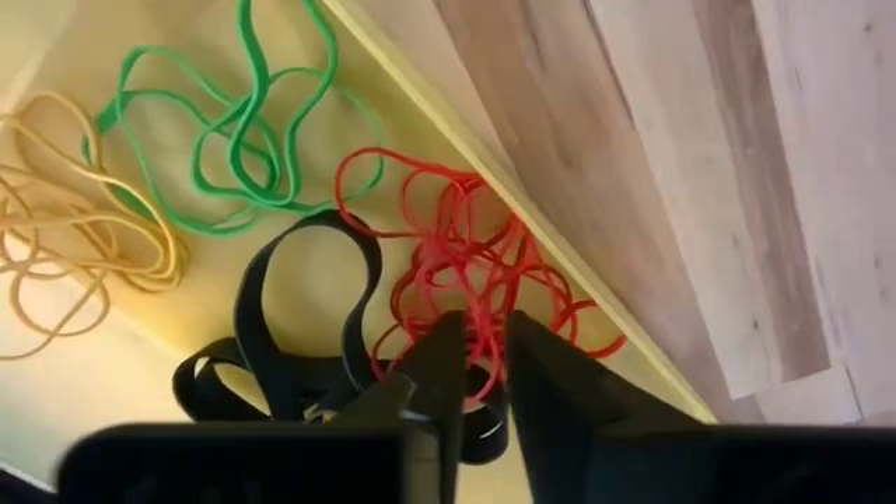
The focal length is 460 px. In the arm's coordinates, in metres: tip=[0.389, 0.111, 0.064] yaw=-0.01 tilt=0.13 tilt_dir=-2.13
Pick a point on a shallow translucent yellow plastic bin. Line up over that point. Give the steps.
Shallow translucent yellow plastic bin: pixel (73, 37)
Spot straight below the gripper: (490, 224)
Gap right in the picture ≈ -0.136 m
Gap up in the picture ≈ 0.067 m
Picture right, in the arm's axes = (cos(yaw), sin(yaw)) = (cos(-0.01), sin(-0.01)) = (1.000, -0.010)
Picture up, in the arm's axes = (-sin(yaw), cos(yaw)) = (0.010, 1.000)
Move = gap right · picture right + gap up · picture up = -0.136 · (1.000, -0.010) + 0.067 · (0.010, 1.000) = (-0.135, 0.068) m
Goal = tip + move = (0.389, 0.111) + (-0.135, 0.068) = (0.254, 0.179) m
Distance to move = √((-0.135)² + 0.068²) = 0.151 m
Lined up already (within 0.02 m)? 0.151 ≥ 0.02, so no
